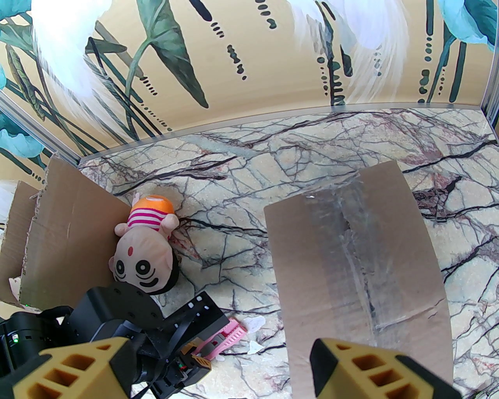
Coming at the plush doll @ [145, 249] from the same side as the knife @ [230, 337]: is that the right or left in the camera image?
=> right
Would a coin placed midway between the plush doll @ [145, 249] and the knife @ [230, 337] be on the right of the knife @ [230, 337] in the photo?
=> no
